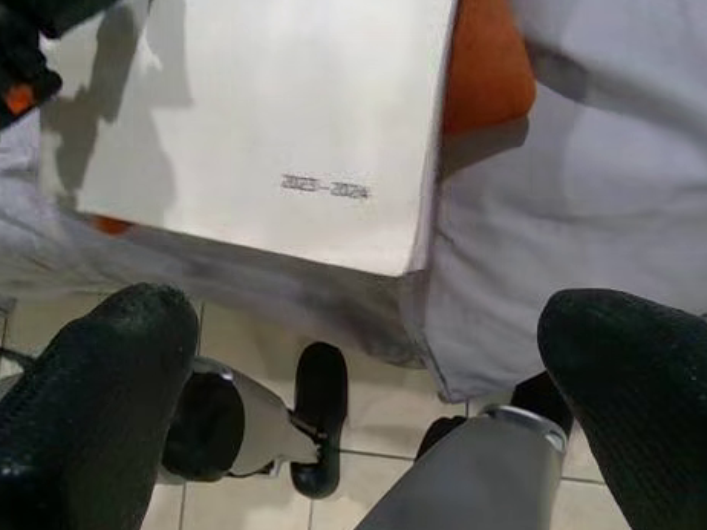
### What distance is the spot at pixel <599, 153> from the camera at? (Unit: mm) Use a full sentence.
The spot at pixel <599, 153> is at a depth of 240 millimetres.

### Need to know the nearer one: the spot at pixel <459, 333> or the spot at pixel <697, 26>. Use a full sentence.
Between the spot at pixel <459, 333> and the spot at pixel <697, 26>, the one that comes first in depth is the spot at pixel <697, 26>.

### which one is more distant the spot at pixel <97, 69> or the spot at pixel <504, 0>
Use a full sentence.
Of the spot at pixel <97, 69> and the spot at pixel <504, 0>, the one farther from the camera is the spot at pixel <97, 69>.

### In terms of distance from the camera, does the spot at pixel <184, 271> exceed the spot at pixel <69, 360>? (Y/N)
Y.

### If you measured straight from the spot at pixel <697, 26> to the spot at pixel <184, 271> with a ruler, what would you get? (Unit: mm) Use a full sentence.
Measured point to point, the spot at pixel <697, 26> and the spot at pixel <184, 271> are 322 millimetres apart.

### For the log: distance between the spot at pixel <97, 69> and the spot at pixel <504, 0>? (Unit: mm) Use a full sentence.
In the real scene, the spot at pixel <97, 69> and the spot at pixel <504, 0> are separated by 184 millimetres, point to point.

### what's the real distance the spot at pixel <459, 333> to the spot at pixel <599, 153>
(Unit: mm) Use a full sentence.
Going straight from the spot at pixel <459, 333> to the spot at pixel <599, 153> covers 113 millimetres.

